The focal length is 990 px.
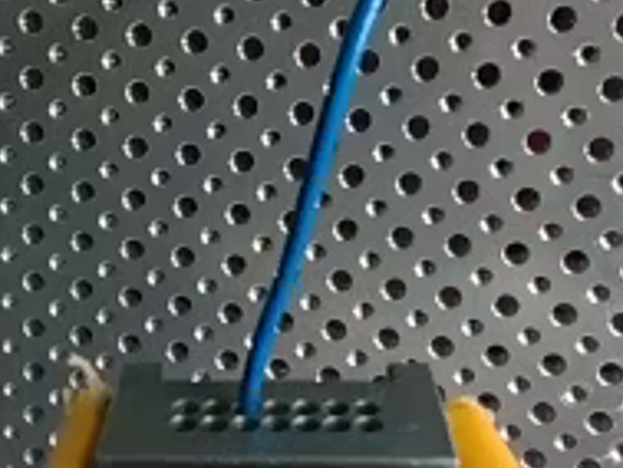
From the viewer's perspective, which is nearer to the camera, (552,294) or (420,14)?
(420,14)

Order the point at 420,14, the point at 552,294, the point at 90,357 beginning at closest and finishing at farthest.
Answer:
the point at 420,14 → the point at 552,294 → the point at 90,357

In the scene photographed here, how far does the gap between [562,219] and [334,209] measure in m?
0.078

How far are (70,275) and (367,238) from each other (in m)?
0.117

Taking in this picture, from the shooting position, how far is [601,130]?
336 millimetres

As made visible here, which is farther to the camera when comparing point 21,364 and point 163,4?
point 21,364

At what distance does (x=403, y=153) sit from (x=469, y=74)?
34 millimetres

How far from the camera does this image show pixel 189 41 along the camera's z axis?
35.0 centimetres

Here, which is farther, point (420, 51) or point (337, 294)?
point (337, 294)

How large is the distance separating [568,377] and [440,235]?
7.1 cm

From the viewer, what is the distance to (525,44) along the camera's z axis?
0.333m

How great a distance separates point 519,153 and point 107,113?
14.7 cm

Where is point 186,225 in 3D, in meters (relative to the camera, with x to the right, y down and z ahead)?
(-0.047, -0.003, 0.368)

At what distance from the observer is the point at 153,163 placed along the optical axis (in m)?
0.363

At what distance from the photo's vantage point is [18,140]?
0.368 meters

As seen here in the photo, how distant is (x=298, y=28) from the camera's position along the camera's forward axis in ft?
1.115

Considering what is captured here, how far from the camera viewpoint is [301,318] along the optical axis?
1.223ft

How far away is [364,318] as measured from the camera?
14.55 inches

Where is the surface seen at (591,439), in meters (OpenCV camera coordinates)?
(0.104, 0.076, 0.371)

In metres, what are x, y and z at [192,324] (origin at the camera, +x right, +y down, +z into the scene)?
(-0.046, 0.035, 0.380)

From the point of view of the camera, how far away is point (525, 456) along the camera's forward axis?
383 mm

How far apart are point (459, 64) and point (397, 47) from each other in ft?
0.070

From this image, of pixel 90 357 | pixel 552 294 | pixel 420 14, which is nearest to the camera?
pixel 420 14
